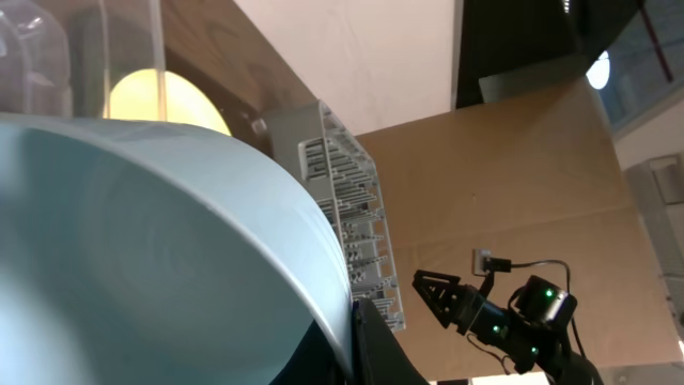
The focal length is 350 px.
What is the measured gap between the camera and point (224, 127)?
40.6 centimetres

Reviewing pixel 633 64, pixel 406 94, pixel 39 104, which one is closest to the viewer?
pixel 39 104

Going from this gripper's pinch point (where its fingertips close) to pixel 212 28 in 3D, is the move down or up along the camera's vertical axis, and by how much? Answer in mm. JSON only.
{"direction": "up", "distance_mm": 261}

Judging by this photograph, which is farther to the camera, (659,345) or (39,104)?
(659,345)

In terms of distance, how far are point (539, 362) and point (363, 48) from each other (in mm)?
658

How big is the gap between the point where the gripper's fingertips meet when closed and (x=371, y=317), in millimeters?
19

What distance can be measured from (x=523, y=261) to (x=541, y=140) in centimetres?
37.7

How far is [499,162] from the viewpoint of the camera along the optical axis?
1.09m

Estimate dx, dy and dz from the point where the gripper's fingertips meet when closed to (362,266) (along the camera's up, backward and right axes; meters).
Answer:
(-0.153, -0.790, 0.048)

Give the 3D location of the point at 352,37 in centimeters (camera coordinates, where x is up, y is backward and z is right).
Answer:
(32.1, -71.5, 1.6)

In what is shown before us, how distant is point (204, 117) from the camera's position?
38.2 centimetres

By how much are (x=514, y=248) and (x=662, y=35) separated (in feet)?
8.06

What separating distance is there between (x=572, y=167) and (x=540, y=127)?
0.499ft

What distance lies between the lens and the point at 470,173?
1101 millimetres

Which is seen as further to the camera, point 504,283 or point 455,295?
point 504,283

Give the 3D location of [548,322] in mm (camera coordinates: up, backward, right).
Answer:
(-188, -500, 297)

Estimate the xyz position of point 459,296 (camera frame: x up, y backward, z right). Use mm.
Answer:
(-149, -498, 165)

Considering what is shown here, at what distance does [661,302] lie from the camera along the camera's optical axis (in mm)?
909

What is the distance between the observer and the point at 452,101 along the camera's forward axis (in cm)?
109.2

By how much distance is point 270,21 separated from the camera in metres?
0.62

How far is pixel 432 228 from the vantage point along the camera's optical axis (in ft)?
3.61

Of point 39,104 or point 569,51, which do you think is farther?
point 569,51

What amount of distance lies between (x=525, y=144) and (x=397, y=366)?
3.845 feet

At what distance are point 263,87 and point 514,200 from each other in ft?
2.71

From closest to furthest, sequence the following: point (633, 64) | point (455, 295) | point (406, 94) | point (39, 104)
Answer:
point (39, 104), point (455, 295), point (406, 94), point (633, 64)

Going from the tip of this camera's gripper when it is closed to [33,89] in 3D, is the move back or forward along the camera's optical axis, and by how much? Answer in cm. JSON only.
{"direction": "forward", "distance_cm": 13.2}

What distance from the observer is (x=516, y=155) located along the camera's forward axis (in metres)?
1.08
